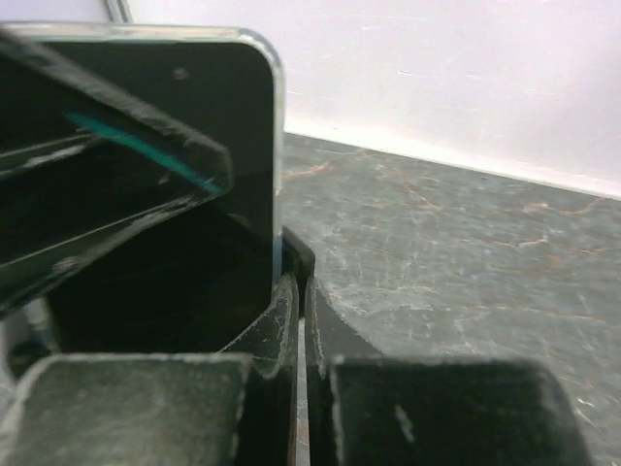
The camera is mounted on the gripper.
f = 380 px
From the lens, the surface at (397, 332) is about 33.3 centimetres away.
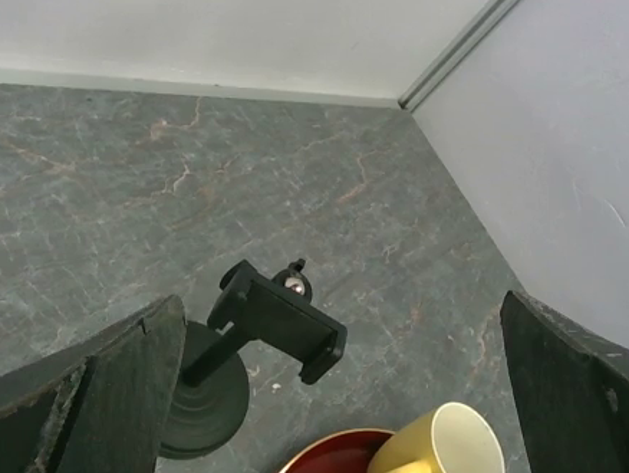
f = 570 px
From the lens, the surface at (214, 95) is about 68.9 centimetres away.
